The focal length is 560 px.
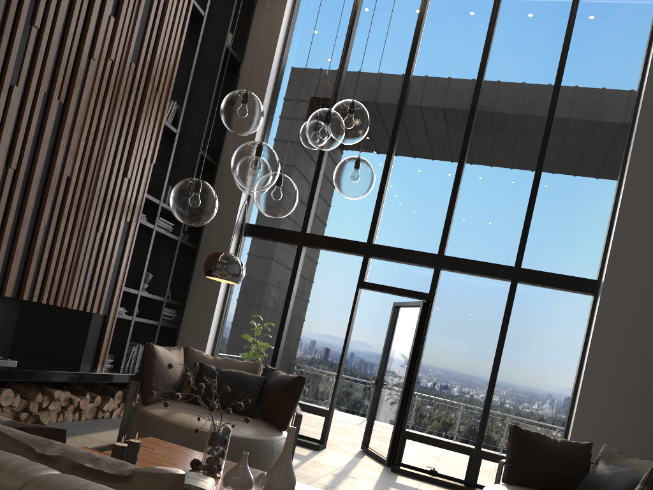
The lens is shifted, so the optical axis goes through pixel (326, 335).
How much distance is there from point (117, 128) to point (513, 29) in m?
4.65

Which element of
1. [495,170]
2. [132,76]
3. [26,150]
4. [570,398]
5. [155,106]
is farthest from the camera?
[495,170]

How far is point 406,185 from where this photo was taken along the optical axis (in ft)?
22.0

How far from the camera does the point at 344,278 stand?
22.4 ft

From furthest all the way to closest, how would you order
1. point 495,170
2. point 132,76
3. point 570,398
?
point 495,170, point 570,398, point 132,76

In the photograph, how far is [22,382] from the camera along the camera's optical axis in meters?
5.16

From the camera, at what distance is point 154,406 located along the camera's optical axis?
14.8 ft

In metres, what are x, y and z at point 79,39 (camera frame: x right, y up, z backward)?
(-2.00, 2.40, -4.53)

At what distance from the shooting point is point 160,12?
533 centimetres

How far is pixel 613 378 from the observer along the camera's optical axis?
18.5 ft

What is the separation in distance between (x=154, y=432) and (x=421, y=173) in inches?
172

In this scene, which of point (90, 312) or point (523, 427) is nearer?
point (90, 312)

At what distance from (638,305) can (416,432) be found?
8.72ft

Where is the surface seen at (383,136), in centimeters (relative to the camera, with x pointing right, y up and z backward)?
(70, 245, -685)

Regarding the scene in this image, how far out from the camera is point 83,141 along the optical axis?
4749 millimetres

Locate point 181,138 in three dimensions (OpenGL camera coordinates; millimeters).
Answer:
(-1762, 2402, -6781)

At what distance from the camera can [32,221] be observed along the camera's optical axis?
4460 mm

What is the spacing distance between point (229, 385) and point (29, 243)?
2003 millimetres

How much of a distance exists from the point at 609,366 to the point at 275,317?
381 centimetres

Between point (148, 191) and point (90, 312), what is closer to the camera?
point (90, 312)

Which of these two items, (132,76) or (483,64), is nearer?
(132,76)

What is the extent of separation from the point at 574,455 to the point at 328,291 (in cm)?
336

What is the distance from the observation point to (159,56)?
540 centimetres
